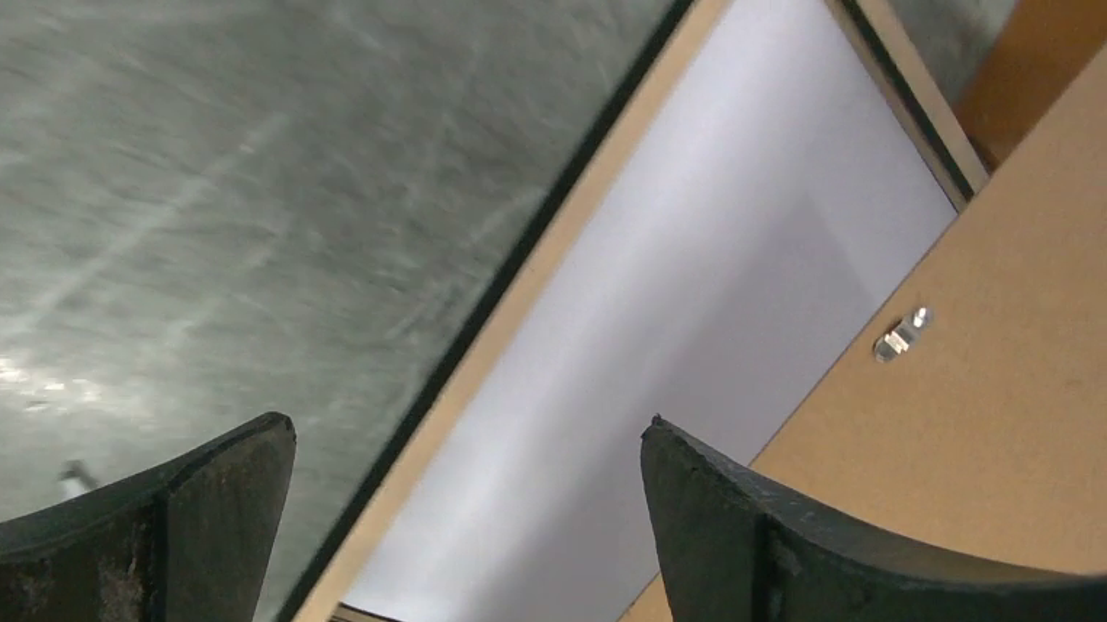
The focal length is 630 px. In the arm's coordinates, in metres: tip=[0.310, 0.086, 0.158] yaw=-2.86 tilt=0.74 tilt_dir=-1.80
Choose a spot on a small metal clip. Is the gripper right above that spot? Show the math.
Small metal clip: pixel (895, 342)
Going straight down, the gripper lands at: (340, 314)
Error right in the picture ≈ 0.156 m
Error up in the picture ≈ 0.006 m (measured in the arm's xy plane; from this camera angle, the point appears below the landing spot)
Picture right, in the arm's axes = (cos(yaw), sin(yaw)) = (cos(-2.86), sin(-2.86)) = (-0.961, -0.278)
Picture up, in the arm's axes = (-sin(yaw), cos(yaw)) = (0.278, -0.961)
Move = error right × picture right + error up × picture up = 0.156 × (-0.961, -0.278) + 0.006 × (0.278, -0.961) = (-0.148, -0.049) m
Goal = tip + move = (0.310, 0.086) + (-0.148, -0.049) = (0.162, 0.037) m
Distance to move = √((-0.148)² + (-0.049)²) = 0.156 m
Lined up (within 0.02 m)? 0.156 ≥ 0.02, so no
